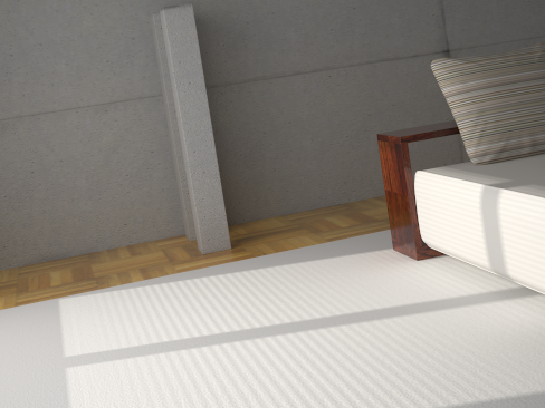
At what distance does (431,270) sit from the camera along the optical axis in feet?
17.5

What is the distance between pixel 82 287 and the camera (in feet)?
20.9

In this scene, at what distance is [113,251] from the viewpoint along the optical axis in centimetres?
748

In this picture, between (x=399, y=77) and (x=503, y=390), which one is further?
(x=399, y=77)

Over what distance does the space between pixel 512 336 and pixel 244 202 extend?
399 centimetres

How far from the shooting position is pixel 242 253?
6.61 metres

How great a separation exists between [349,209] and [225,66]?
1.47m

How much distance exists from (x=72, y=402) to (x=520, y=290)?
6.88ft

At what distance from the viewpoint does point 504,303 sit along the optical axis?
4.49 m

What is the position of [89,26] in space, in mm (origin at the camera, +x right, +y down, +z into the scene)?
(-1350, -1324, 7370)

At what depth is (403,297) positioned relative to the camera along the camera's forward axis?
193 inches

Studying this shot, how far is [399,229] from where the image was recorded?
5.80m

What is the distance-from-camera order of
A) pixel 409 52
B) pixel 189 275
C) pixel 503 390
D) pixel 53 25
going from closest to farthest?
pixel 503 390
pixel 189 275
pixel 53 25
pixel 409 52

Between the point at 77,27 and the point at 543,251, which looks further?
the point at 77,27

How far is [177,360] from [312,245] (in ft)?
7.15

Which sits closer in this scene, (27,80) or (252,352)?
(252,352)

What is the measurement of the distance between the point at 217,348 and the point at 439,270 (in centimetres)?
140

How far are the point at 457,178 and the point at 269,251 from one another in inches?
75.3

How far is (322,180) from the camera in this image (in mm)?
7917

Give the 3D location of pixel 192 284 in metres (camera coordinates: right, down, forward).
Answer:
(-0.47, 0.48, 5.93)

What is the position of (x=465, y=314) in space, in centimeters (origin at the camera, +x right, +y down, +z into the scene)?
(87, 50, 442)

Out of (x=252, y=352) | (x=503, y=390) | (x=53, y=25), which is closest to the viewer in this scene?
(x=503, y=390)

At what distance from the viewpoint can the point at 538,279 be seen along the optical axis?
422 cm
